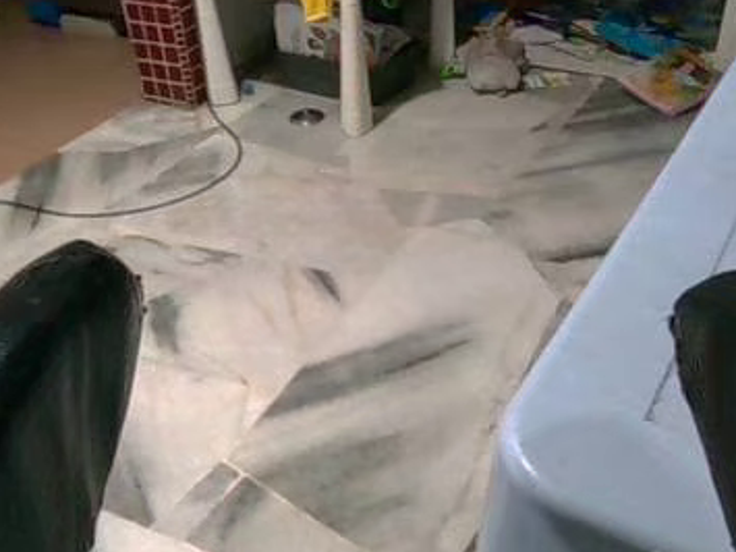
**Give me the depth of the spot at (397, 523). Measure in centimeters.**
106.9 centimeters

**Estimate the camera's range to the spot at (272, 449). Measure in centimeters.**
117.7 centimeters

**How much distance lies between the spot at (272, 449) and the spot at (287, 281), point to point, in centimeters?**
38.3 centimeters

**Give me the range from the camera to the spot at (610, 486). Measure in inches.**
6.8 inches

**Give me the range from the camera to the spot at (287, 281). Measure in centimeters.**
148.0 centimeters

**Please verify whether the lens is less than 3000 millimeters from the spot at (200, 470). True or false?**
true

